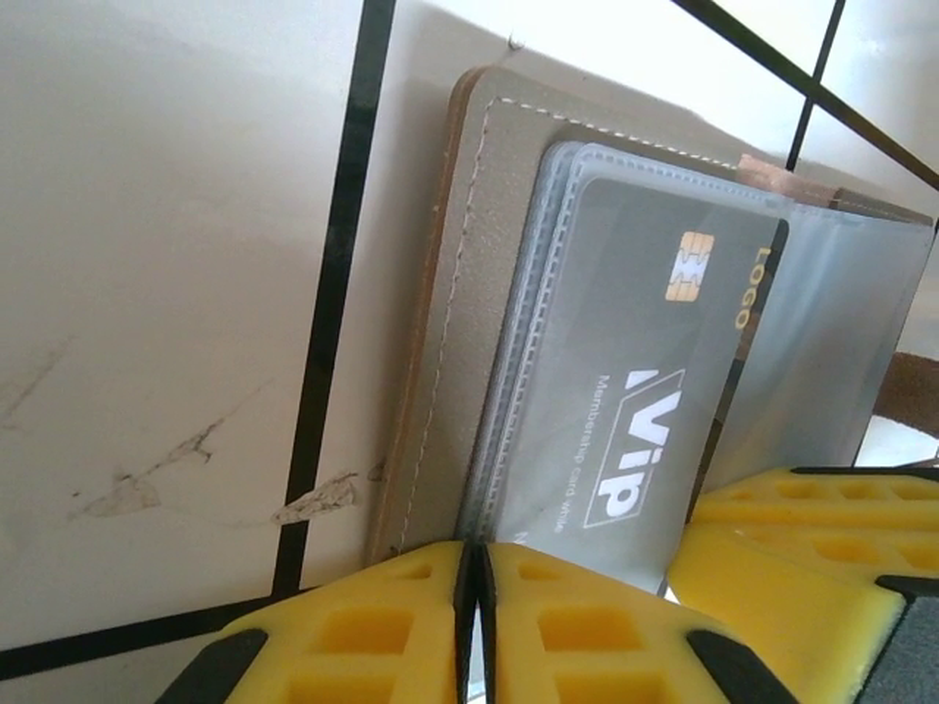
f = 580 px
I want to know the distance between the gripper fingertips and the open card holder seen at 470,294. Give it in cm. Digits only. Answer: 4.6
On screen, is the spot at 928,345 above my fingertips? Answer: yes
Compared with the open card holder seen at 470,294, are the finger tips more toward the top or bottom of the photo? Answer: bottom
